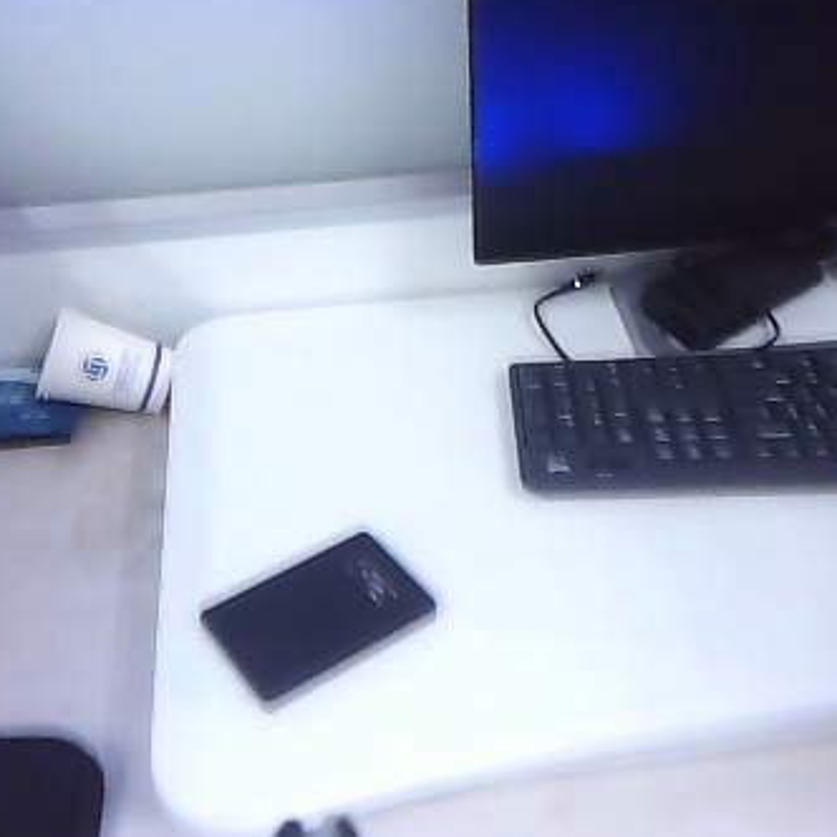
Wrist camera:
Estimate the width of the paper cup: is it below 0.1 m? (yes/no)
=> yes
Is the portable hard drive to the left or right of the paper cup in the image?
=> right
Looking at the picture, would you say the white riser board at 666,651 is left or right of the portable hard drive?
=> right
